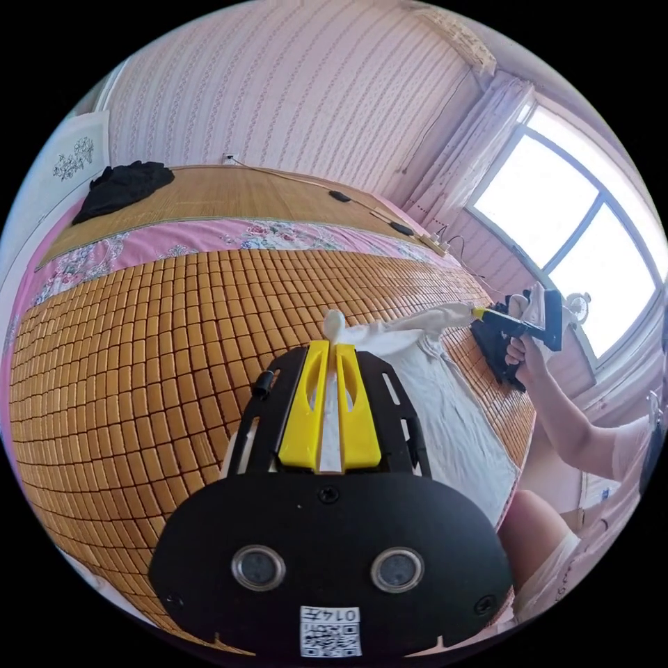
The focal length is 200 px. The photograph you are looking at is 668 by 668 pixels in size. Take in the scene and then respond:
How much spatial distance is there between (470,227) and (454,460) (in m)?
2.004

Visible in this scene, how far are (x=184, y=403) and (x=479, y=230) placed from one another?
2214 mm

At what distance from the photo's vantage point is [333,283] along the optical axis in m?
0.448

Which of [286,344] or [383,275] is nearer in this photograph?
[286,344]

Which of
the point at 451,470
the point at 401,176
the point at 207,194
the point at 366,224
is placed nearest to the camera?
the point at 451,470

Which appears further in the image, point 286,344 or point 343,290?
point 343,290

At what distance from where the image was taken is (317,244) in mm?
532

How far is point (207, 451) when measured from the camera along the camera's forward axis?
6.94 inches

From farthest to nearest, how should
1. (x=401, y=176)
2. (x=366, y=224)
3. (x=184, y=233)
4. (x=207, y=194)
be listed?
1. (x=401, y=176)
2. (x=366, y=224)
3. (x=207, y=194)
4. (x=184, y=233)

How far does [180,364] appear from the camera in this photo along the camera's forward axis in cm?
21.6

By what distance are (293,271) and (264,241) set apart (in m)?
0.139

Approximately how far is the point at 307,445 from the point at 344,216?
0.923 metres

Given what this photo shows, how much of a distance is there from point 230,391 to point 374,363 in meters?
0.209

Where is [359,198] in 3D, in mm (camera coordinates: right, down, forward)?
(150, -951, 1105)

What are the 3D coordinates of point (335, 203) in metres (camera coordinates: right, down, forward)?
(-0.007, -0.692, 0.848)

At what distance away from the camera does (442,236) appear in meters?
1.604

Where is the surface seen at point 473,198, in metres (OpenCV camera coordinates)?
(1.355, -1.410, 1.345)

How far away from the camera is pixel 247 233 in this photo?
17.48 inches

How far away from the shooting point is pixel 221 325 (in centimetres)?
27.3

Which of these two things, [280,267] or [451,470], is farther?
[280,267]

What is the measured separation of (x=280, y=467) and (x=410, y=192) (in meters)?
2.368

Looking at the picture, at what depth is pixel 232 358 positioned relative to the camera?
0.833 ft

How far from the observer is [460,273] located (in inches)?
40.44
